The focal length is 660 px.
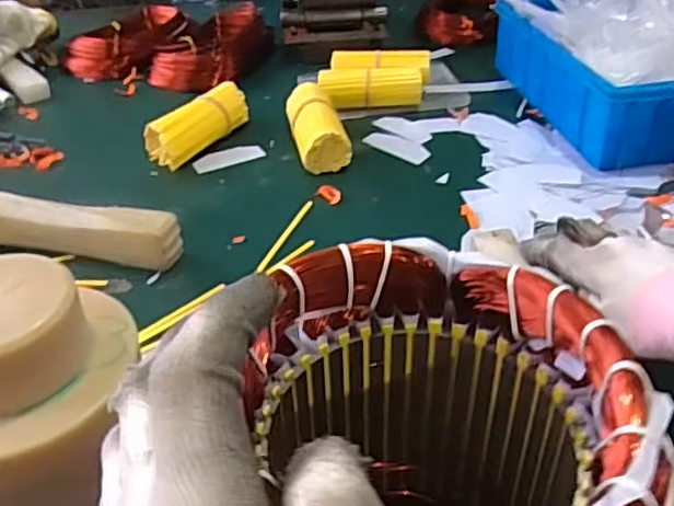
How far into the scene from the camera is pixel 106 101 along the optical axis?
771 millimetres

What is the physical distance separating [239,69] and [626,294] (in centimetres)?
60.4

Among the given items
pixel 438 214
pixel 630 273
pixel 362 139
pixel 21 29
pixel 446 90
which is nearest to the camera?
pixel 630 273

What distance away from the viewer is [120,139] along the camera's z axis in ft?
2.25

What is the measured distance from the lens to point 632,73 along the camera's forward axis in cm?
55.7

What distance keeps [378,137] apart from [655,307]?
0.37m

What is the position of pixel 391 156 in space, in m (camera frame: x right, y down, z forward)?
(0.053, -0.094, 0.648)

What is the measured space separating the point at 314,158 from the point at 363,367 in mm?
370

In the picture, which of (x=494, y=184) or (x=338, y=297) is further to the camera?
(x=494, y=184)

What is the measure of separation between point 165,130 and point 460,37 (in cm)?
46.6

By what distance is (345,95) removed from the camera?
27.49 inches

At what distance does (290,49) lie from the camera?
865 mm

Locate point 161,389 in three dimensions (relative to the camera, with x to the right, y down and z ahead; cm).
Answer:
(-4.3, 3.3, 16.1)

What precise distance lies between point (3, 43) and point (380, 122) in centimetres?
47.7

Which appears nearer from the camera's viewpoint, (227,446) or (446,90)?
(227,446)

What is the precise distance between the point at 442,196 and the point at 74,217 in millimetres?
308

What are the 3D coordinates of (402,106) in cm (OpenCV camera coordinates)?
(6.9, -15.5, 70.6)

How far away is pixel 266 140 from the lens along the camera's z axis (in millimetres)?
671

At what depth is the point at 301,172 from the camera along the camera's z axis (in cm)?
62.3

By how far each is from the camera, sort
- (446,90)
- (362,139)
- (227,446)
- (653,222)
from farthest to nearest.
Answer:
(446,90) > (362,139) > (653,222) > (227,446)

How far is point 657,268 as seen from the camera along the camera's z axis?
0.37 m

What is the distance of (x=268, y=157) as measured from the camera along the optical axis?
64.8 cm

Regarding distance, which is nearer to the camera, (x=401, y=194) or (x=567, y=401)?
(x=567, y=401)
